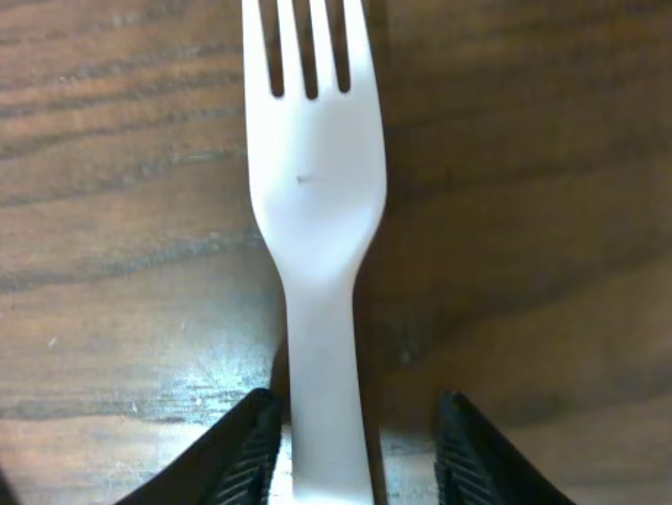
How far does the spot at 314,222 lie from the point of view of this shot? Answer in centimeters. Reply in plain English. About 9 cm.
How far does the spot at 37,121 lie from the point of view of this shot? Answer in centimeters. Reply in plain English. About 10 cm.
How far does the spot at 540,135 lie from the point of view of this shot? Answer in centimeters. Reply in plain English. About 9 cm.
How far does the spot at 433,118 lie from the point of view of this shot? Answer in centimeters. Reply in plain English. About 9 cm.
